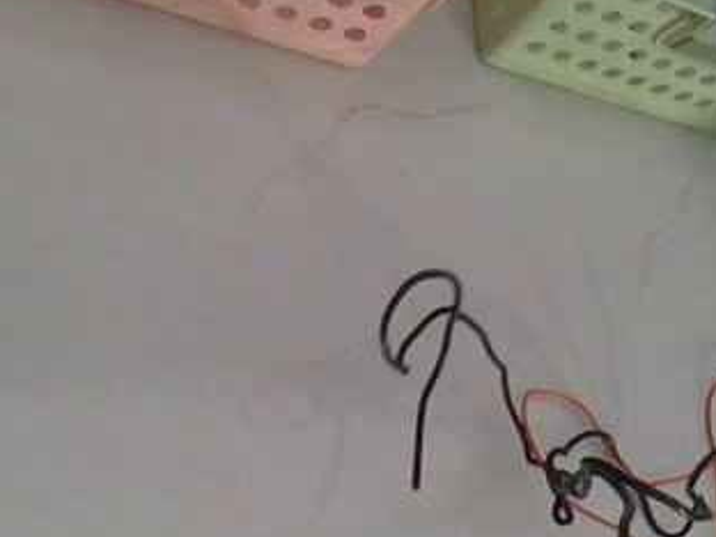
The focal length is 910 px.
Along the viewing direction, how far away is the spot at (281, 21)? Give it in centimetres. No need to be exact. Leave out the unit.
35
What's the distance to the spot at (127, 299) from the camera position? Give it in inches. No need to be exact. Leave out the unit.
12
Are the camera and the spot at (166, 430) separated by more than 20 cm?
Yep.
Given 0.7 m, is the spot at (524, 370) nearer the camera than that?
Yep.
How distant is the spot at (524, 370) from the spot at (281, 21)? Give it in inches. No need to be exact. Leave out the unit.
7
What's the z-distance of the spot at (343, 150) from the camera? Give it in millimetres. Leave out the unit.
363
